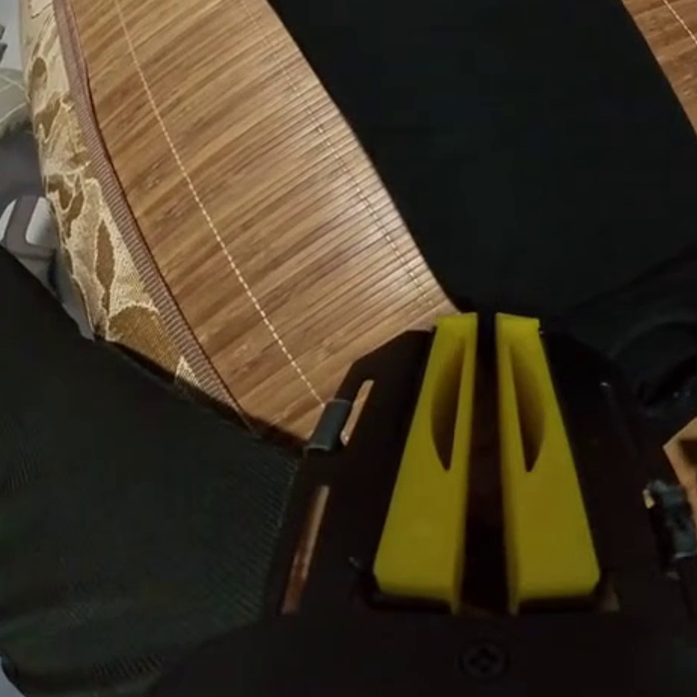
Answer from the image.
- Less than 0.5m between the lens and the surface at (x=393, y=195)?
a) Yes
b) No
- a)
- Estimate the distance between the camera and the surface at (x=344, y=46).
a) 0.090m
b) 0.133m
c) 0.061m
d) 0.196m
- d)
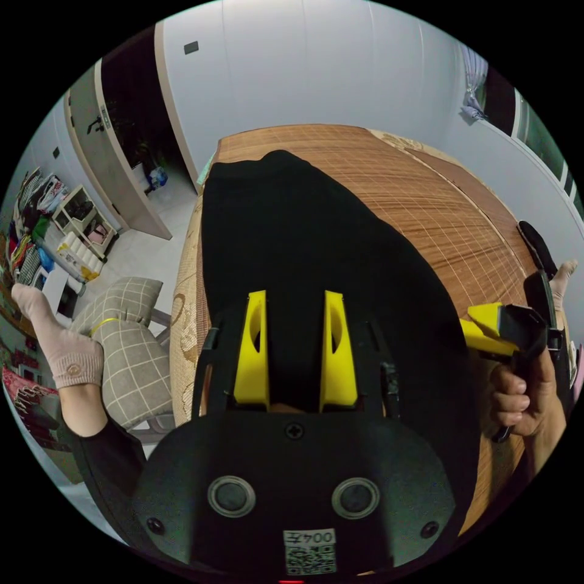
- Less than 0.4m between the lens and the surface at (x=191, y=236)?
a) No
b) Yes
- b)
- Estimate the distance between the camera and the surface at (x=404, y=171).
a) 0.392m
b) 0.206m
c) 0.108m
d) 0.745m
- a)
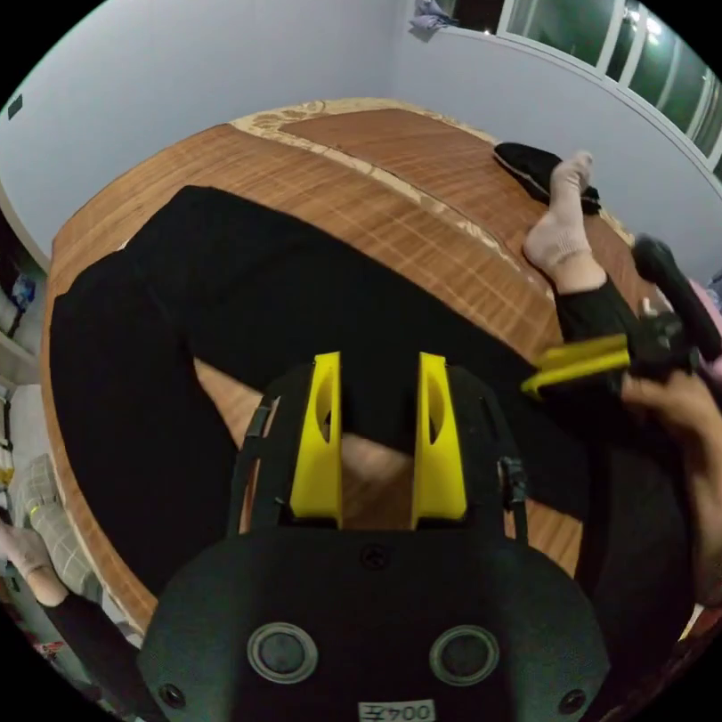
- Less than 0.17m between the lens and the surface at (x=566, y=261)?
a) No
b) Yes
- a)
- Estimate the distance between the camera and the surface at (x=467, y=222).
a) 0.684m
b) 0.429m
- b)
